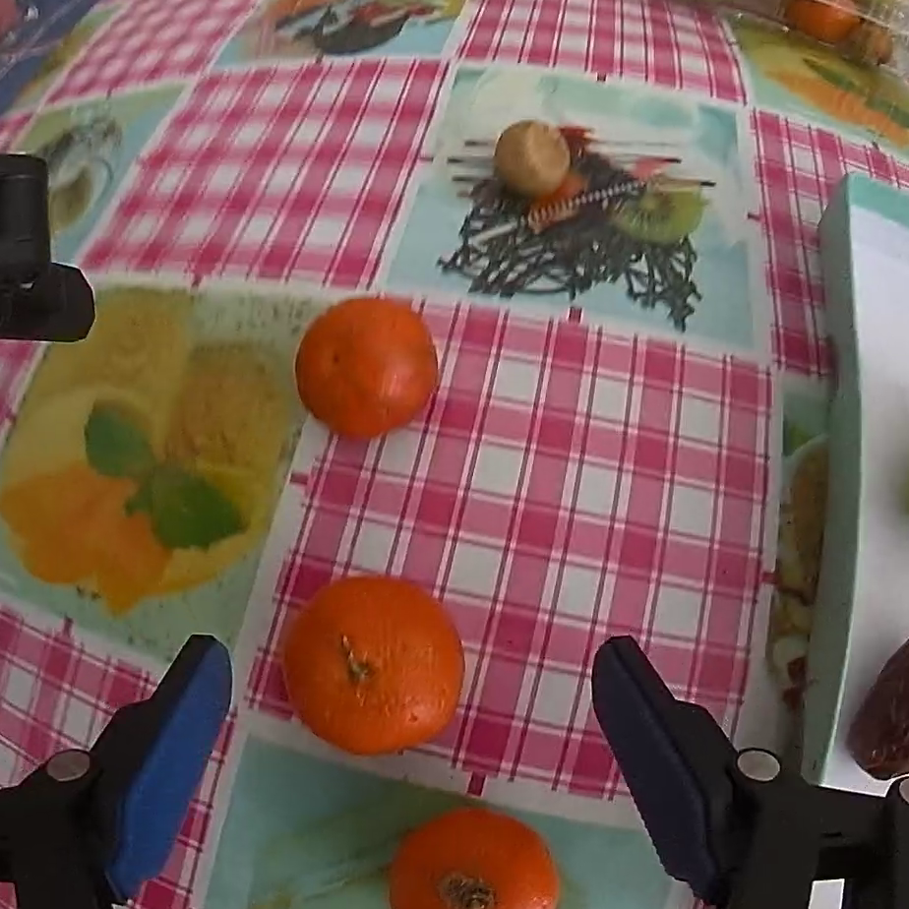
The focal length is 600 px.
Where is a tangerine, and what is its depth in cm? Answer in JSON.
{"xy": [373, 652], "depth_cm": 11.2}
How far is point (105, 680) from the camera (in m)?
0.149
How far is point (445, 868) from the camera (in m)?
0.102
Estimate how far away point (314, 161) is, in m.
0.199
